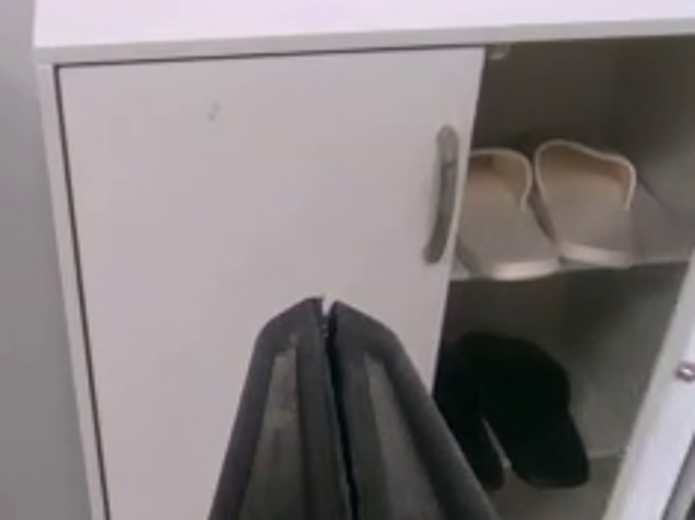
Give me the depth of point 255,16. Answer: 56.6 cm
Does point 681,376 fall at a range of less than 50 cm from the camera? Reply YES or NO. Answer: NO
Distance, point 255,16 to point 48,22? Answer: 11.4 cm
